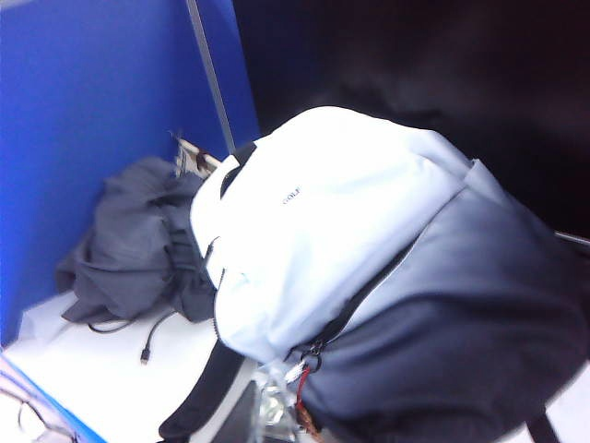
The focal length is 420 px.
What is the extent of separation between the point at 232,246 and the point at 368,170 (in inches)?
7.70

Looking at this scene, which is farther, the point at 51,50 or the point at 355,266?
the point at 51,50

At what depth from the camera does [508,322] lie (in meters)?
0.403

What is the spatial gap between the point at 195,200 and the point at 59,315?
1.073 ft

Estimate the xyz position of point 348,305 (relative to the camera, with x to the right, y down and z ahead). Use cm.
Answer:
(5.0, 9.0, 43.9)

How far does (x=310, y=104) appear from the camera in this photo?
61.8 centimetres

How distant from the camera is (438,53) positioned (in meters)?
0.465

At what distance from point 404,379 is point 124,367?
411mm

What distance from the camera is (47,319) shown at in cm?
70.3

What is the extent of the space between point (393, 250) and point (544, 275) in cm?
14.3

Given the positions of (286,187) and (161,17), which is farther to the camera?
(161,17)

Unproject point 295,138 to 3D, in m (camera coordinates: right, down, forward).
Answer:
(-0.006, -0.102, 0.526)

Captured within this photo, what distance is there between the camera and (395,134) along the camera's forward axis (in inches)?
19.75

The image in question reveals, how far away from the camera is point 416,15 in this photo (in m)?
0.456

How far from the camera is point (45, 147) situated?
2.127 feet

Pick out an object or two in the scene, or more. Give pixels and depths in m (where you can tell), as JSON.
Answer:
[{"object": "cable plug", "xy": [143, 354]}, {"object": "clothes", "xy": [134, 244], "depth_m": 0.604}]

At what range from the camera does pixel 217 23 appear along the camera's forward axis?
819mm

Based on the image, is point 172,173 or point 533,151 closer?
point 533,151
